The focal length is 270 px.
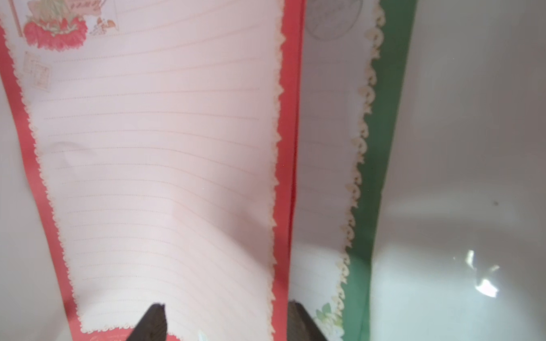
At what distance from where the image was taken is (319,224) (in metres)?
0.126

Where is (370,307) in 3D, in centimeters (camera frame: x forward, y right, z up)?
(12.9, 4.1, -5.6)

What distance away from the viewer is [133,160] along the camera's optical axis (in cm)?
12.6

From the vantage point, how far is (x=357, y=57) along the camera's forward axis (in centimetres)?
9.9

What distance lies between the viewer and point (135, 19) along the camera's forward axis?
0.100m

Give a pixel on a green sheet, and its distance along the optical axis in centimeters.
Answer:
(380, 130), 10.5 centimeters

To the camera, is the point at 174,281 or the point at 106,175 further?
the point at 174,281

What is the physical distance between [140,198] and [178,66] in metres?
0.070

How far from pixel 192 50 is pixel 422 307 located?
0.426 ft

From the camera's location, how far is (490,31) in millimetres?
84

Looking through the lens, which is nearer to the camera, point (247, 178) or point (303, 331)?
point (303, 331)

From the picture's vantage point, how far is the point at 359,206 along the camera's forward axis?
11.8 centimetres

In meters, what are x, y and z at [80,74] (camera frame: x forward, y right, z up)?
(0.110, -0.088, 0.041)

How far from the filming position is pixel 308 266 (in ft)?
0.441

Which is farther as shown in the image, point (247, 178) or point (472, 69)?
point (247, 178)

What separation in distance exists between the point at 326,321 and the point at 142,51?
14.4 centimetres

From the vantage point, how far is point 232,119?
10.6cm

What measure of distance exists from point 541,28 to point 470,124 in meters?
0.025
